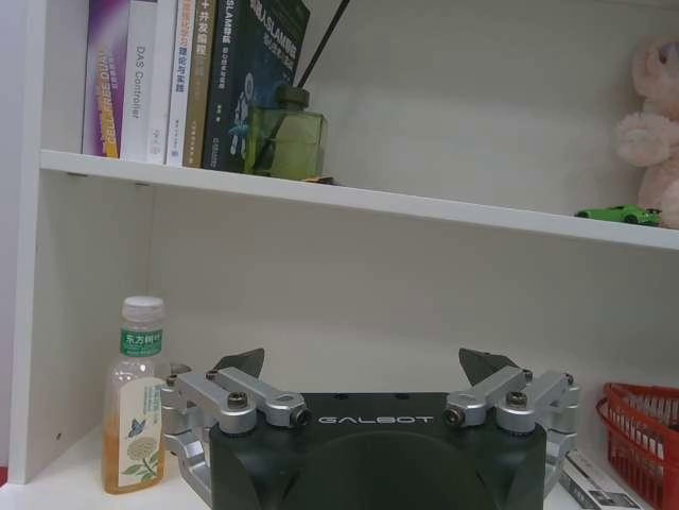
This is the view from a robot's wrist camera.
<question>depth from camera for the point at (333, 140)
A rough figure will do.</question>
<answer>Approximately 63 centimeters.</answer>
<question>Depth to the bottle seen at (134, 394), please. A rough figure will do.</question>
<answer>Approximately 43 centimeters.</answer>
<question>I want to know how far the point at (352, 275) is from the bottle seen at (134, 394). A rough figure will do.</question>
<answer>Approximately 34 centimeters.</answer>
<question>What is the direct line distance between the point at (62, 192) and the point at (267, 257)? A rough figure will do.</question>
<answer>Approximately 29 centimeters.</answer>
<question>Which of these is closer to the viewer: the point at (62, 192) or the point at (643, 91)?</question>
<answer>The point at (62, 192).</answer>
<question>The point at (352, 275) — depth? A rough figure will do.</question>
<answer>Approximately 65 centimeters.</answer>
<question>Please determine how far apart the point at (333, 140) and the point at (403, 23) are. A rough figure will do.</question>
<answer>Approximately 20 centimeters.</answer>
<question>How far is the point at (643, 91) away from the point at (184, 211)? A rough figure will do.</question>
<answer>Approximately 67 centimeters.</answer>
